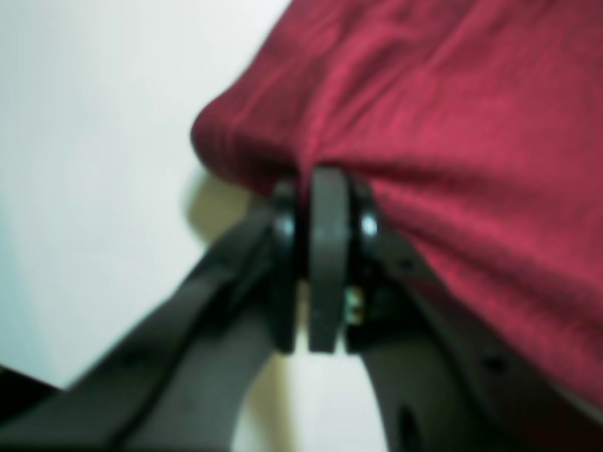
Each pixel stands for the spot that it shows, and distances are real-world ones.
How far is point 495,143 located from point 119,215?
15.7 centimetres

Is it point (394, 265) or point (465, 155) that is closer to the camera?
point (394, 265)

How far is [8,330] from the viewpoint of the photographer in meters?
0.20

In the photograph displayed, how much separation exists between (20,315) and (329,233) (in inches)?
6.56

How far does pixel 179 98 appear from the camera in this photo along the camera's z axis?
18.8 centimetres

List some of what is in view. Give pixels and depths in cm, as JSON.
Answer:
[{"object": "table", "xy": [33, 90], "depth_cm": 19.1}]

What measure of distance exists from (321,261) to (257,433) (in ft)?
0.41

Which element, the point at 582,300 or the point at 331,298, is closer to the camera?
the point at 331,298

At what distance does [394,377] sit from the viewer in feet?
0.28

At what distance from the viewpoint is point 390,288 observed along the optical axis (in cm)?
8.4

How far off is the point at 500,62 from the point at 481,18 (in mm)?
18

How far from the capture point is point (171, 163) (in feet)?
0.62

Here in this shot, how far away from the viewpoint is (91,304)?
193 mm

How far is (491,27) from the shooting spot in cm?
16.4

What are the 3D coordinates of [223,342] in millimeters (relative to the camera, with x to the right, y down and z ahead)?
(-14, 21, 78)

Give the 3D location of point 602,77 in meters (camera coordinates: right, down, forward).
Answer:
(0.117, -0.058, 0.164)

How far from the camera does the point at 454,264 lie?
0.537ft

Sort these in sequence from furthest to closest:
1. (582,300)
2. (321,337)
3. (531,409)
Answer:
(582,300) → (321,337) → (531,409)
